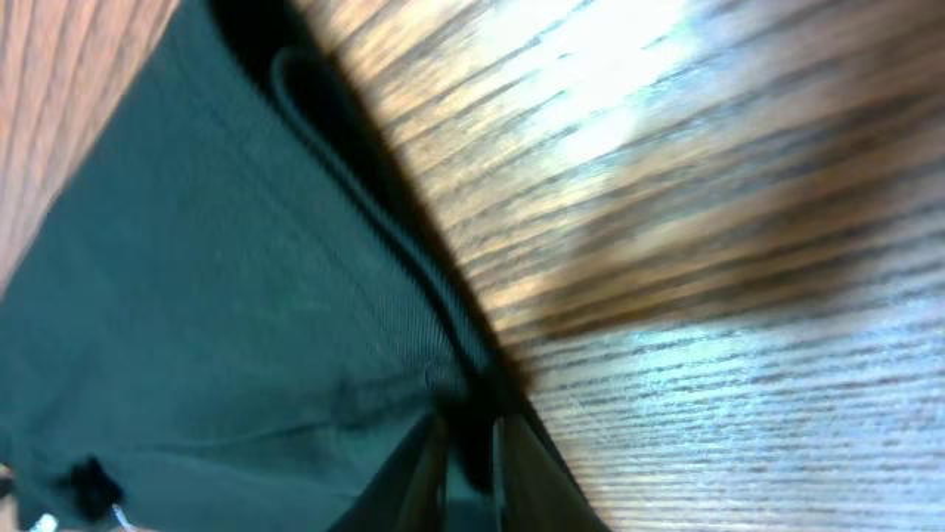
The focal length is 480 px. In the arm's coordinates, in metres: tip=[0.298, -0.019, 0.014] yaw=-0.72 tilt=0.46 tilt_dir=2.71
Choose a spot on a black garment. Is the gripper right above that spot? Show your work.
Black garment: pixel (241, 331)
Spot straight below the gripper: (510, 365)
Gap right in the picture ~ -0.089 m
Gap up in the picture ~ -0.020 m, after correcting for the viewing angle (in raw pixels, the point is above the landing spot)
Picture right, in the arm's axes = (cos(yaw), sin(yaw)) = (cos(-0.72), sin(-0.72)) = (0.752, -0.659)
Picture up, in the arm's axes = (-sin(yaw), cos(yaw)) = (0.659, 0.752)
Move = gap right * picture right + gap up * picture up = -0.089 * (0.752, -0.659) + (-0.020) * (0.659, 0.752) = (-0.080, 0.044) m
New position = tip + move = (0.298, -0.019) + (-0.080, 0.044) = (0.218, 0.025) m
Length of the move = sqrt((-0.080)**2 + 0.044**2) = 0.091 m
Lined up (within 0.02 m)? 0.091 >= 0.02, so no
